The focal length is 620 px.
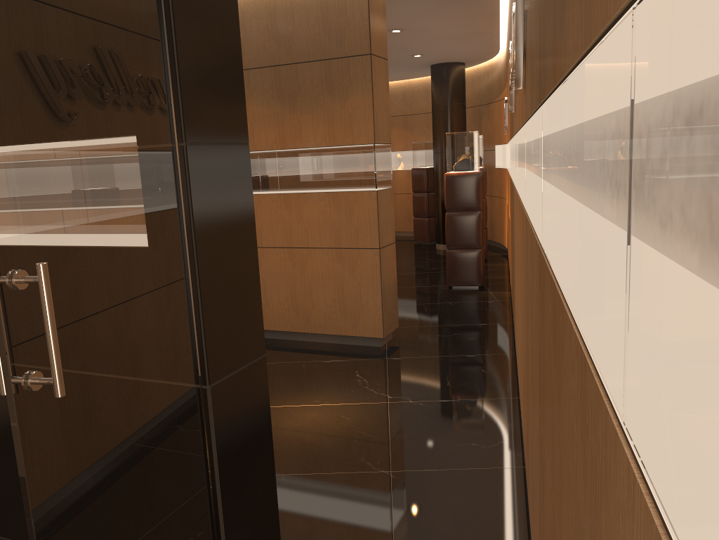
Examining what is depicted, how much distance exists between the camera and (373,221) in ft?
18.2

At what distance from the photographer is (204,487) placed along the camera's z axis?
90.9 inches

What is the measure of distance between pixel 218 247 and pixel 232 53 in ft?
2.44

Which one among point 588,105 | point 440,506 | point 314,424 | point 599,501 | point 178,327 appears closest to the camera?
point 599,501

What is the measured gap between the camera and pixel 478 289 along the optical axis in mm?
8039

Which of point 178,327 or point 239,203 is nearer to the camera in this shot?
point 178,327

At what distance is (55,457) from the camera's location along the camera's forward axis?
1.54m

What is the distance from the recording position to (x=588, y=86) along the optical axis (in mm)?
842

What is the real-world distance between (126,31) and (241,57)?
0.63 m

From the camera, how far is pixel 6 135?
1400 millimetres

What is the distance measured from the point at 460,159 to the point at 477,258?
1266 mm

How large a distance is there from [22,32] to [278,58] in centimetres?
438

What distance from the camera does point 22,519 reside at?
2.86m

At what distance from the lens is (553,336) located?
1.39 meters

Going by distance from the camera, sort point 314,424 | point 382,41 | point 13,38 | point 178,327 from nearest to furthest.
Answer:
point 13,38 → point 178,327 → point 314,424 → point 382,41

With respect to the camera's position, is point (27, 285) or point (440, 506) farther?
point (440, 506)

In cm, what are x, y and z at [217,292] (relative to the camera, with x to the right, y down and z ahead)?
(-53, 9, 232)

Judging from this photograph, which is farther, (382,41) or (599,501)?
(382,41)

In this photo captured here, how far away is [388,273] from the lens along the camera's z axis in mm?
5775

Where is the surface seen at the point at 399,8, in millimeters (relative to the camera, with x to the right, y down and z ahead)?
(429, -2827, 6730)

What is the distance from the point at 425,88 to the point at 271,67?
25.5ft

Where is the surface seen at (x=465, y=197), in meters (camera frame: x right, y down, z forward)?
(1.34, -0.92, 7.87)

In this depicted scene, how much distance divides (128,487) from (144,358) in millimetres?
380
